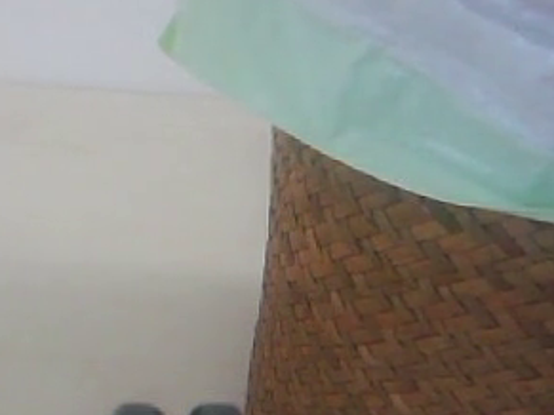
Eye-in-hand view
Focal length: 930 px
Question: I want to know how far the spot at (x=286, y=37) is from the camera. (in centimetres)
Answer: 24.8 cm.

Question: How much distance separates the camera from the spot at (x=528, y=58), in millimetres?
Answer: Close to 211 mm.

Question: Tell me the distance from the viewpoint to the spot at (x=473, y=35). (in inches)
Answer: 8.5 in or so.

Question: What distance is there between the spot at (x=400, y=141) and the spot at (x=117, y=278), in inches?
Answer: I get 10.5 in.

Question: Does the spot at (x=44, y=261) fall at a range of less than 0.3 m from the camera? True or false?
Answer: False.

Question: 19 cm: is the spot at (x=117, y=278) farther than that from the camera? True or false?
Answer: True.

